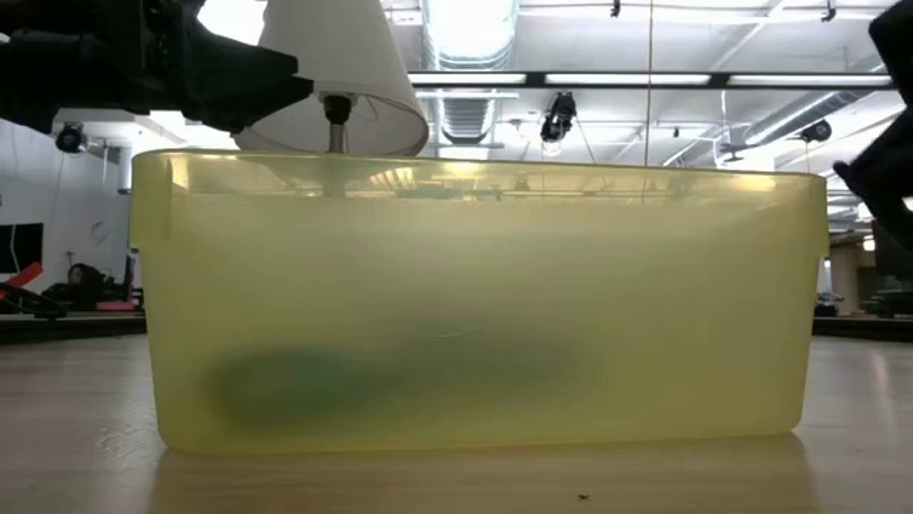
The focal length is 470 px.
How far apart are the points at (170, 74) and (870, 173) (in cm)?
42.5
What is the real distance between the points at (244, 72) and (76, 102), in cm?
14.1
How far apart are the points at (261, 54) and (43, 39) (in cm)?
15.9
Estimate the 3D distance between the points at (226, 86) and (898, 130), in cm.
38.1
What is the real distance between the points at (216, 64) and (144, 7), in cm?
5.6
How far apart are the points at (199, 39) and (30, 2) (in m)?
0.145
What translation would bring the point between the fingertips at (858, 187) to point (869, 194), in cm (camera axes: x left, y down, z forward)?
0.0, 0.4, -0.5
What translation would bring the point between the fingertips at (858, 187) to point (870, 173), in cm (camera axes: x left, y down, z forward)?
0.1, -0.5, -0.8
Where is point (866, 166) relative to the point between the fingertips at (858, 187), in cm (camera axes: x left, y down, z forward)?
-0.2, -0.9, -0.2
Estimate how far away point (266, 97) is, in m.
0.407
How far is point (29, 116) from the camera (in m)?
0.351
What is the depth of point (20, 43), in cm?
33.6
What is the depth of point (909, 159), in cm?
18.5
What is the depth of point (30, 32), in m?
0.341
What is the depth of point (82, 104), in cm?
35.9
